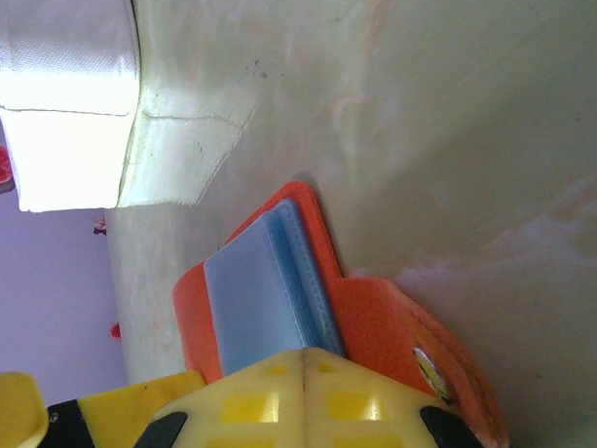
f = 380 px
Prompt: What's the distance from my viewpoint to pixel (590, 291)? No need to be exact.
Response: Seen from the camera, pixel (590, 291) lies at a depth of 5 centimeters.

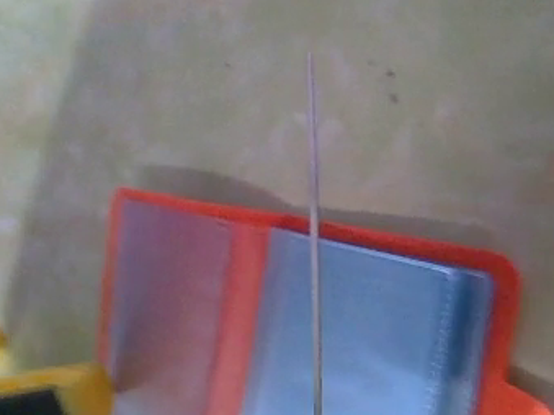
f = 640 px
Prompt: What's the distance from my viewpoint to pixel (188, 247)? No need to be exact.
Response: Seen from the camera, pixel (188, 247) lies at a depth of 22 centimeters.

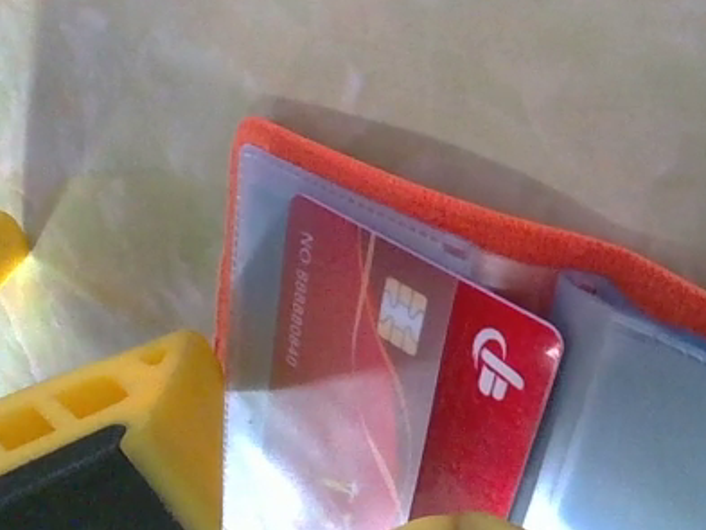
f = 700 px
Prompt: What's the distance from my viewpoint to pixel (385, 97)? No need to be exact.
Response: Seen from the camera, pixel (385, 97) lies at a depth of 12 centimeters.

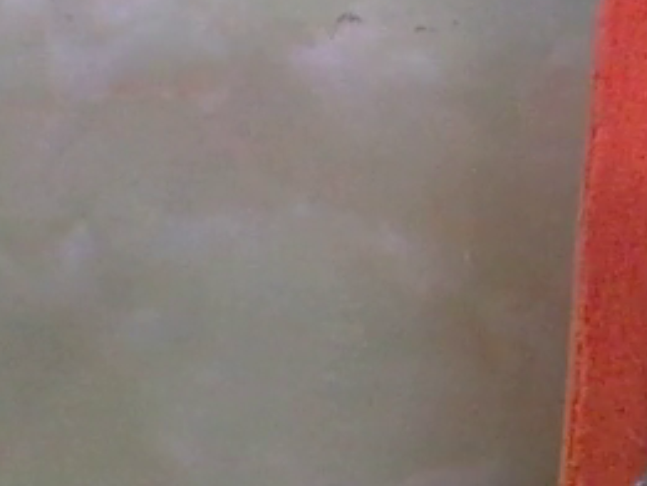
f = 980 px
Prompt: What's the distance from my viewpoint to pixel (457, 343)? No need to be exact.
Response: Seen from the camera, pixel (457, 343) lies at a depth of 11 centimeters.

